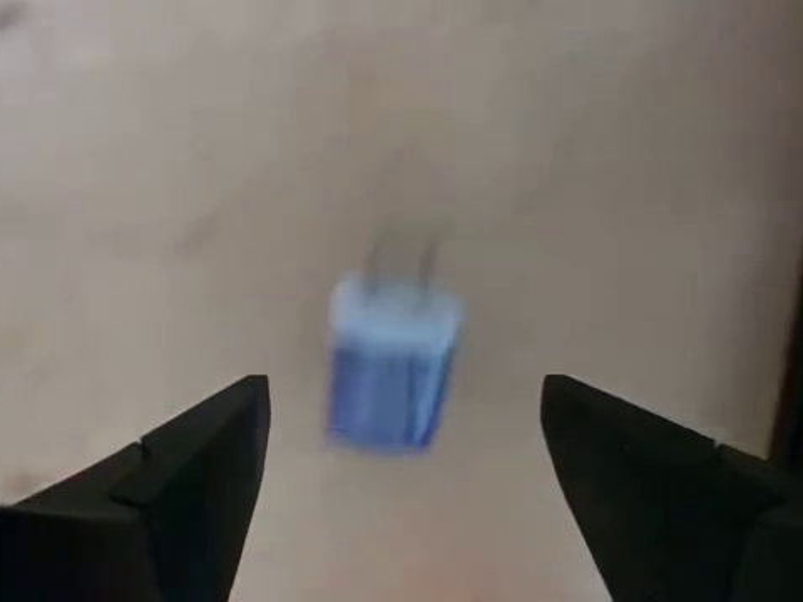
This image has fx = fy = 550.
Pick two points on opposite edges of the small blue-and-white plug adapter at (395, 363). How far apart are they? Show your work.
Physical size ~ 4.5 cm
Edges: (393, 452), (398, 278)
Size in pixels = sqrt((398 - 393)**2 + (452 - 278)**2) = 174 px
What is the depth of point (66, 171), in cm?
13.7
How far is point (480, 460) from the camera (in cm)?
16.5
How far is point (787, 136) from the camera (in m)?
0.134
